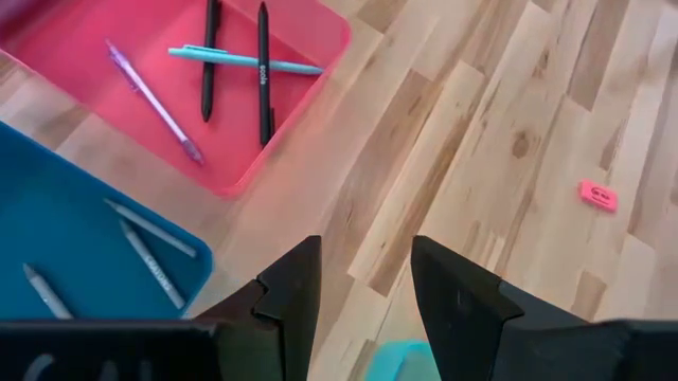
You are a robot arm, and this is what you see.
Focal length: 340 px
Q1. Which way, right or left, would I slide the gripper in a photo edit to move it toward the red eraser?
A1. right

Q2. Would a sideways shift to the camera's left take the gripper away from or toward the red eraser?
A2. away from

